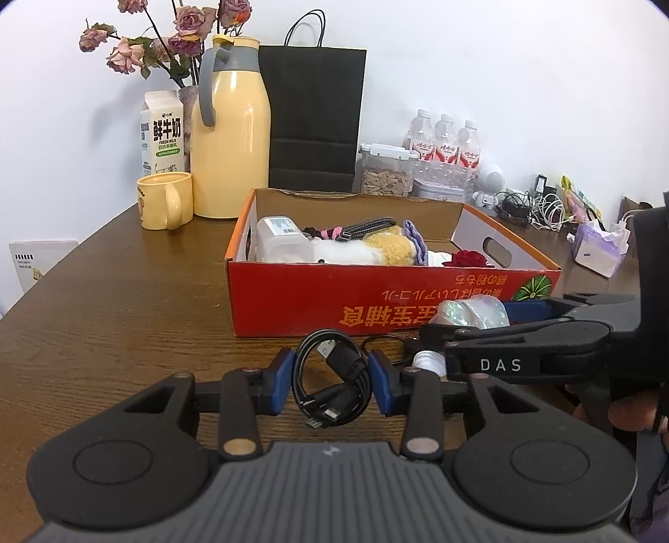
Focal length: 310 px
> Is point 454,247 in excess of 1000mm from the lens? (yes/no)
no
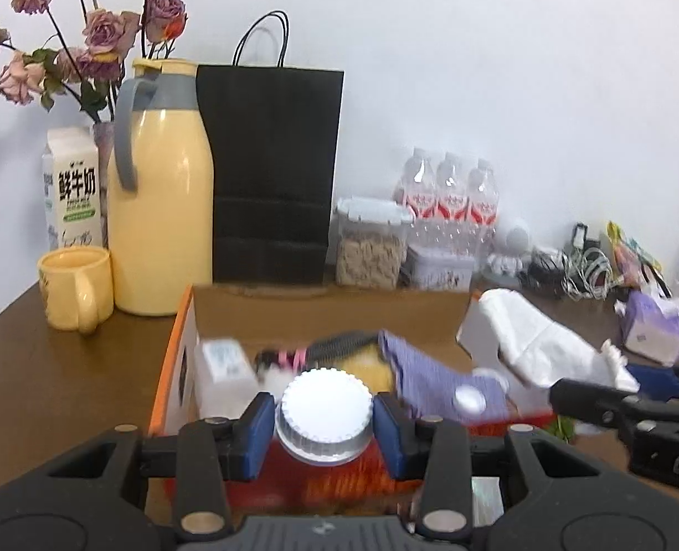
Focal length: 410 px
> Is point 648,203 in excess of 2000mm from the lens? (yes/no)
no
